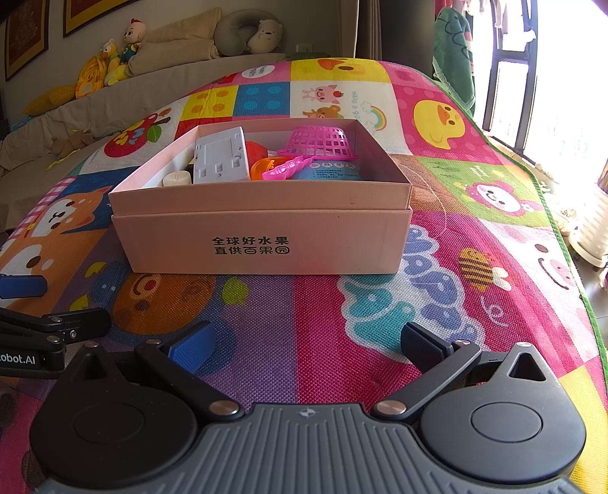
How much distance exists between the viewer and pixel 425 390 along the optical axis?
6.2cm

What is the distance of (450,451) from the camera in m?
0.04

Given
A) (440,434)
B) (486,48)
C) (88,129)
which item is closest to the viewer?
(440,434)

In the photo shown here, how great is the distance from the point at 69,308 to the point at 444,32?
1.69 meters

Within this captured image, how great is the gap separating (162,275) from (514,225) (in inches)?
14.78

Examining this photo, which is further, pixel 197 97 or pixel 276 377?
pixel 197 97

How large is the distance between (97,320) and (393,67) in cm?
68.0

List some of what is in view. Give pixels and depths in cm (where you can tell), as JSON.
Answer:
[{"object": "colourful play mat", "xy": [437, 236], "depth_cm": 23.3}, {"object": "white power strip", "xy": [220, 156], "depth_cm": 23.2}, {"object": "blue packet", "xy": [334, 169], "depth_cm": 23.2}, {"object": "small cream candle-like cylinder", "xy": [177, 178], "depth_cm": 22.9}, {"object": "cardboard box", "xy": [262, 243], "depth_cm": 17.6}, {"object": "pink mesh basket", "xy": [321, 143]}]

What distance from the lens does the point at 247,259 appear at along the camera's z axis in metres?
0.18

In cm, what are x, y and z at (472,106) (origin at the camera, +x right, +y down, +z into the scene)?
(86.3, -78.3, 114.6)

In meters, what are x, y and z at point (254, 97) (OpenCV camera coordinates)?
(-0.097, -0.295, 0.459)

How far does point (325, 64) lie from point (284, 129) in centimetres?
32.9

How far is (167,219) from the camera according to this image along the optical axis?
0.16 meters

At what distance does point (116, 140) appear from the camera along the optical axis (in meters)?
0.42

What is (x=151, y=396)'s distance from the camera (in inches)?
2.15

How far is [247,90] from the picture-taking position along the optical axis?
1.526 ft

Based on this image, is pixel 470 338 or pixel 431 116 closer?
pixel 470 338

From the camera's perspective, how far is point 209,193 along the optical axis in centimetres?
15.6
